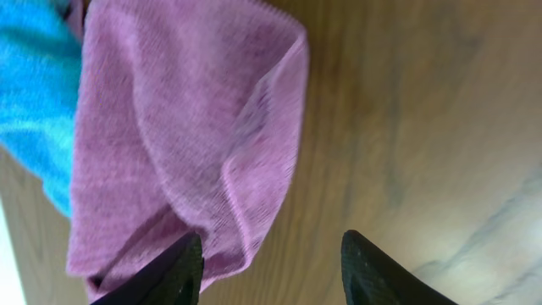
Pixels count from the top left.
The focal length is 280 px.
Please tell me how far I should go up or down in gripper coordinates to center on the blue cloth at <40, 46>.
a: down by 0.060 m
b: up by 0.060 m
b
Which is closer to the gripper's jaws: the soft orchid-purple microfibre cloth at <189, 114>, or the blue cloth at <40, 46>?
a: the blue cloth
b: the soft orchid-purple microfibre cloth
b
